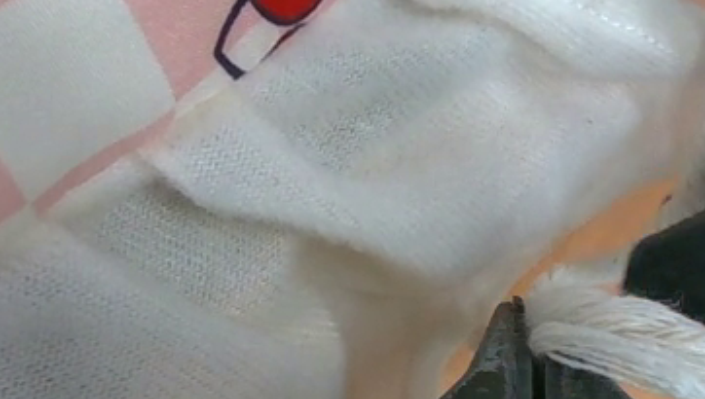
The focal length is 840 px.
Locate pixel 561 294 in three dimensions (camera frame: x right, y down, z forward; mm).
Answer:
(31, 14, 124)

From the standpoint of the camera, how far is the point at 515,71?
0.11m

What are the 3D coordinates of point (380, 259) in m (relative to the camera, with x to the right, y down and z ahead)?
(0.004, 0.007, 0.103)

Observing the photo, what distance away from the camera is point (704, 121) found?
0.392 ft

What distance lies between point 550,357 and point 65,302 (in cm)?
6.0

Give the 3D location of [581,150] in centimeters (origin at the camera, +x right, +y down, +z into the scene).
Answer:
(3.1, -0.7, 11.3)

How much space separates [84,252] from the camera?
3.38 inches

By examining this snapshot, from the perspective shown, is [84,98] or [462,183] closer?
[84,98]

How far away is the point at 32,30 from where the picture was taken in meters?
0.07

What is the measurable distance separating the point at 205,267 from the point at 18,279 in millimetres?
17

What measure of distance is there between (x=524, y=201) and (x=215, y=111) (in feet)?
0.14

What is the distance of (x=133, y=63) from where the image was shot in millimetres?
82

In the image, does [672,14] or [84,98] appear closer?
[84,98]

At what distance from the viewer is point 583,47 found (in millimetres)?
107

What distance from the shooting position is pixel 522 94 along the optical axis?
0.360 feet

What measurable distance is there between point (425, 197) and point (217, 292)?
0.03 metres

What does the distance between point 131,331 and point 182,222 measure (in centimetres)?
1.2

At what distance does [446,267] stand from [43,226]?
0.05 m

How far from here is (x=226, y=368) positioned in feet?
0.30

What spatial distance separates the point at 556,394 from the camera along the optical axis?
98 mm
